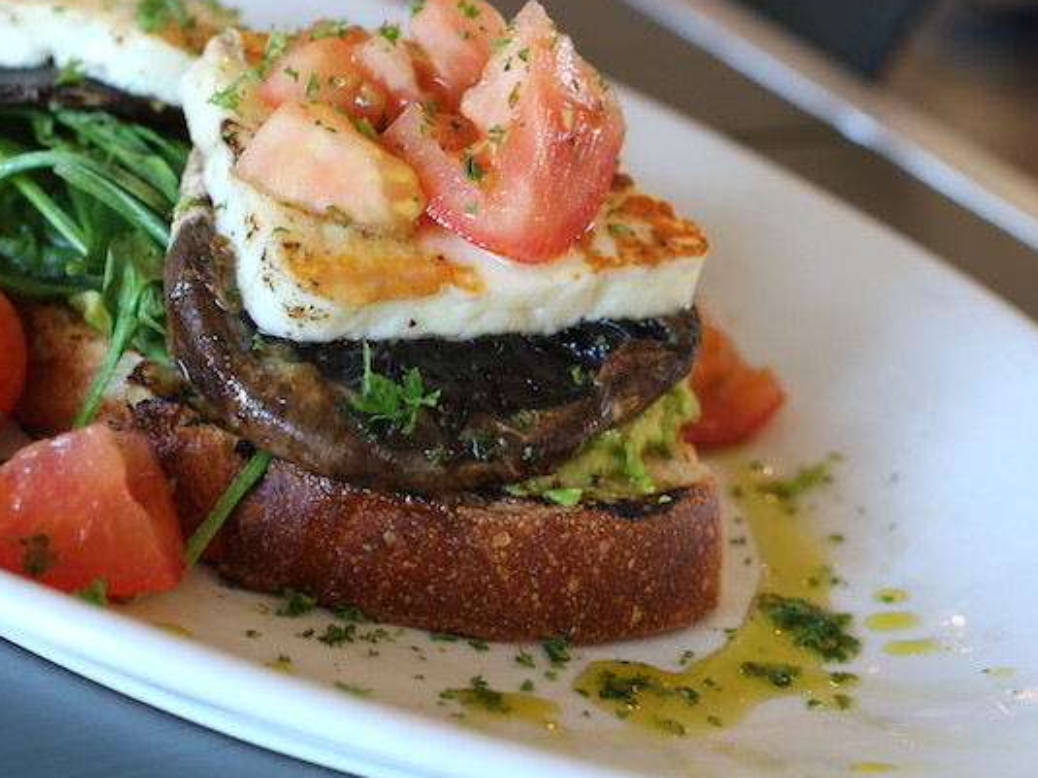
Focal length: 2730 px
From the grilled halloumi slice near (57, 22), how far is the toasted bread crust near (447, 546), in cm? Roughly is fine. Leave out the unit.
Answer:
12
